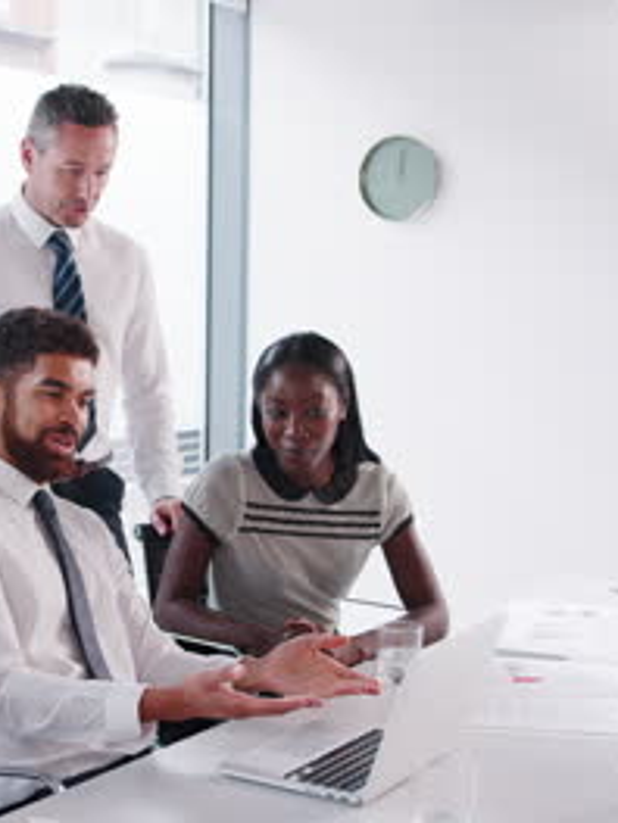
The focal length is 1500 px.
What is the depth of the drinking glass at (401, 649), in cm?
230.3
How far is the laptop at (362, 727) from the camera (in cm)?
202.3
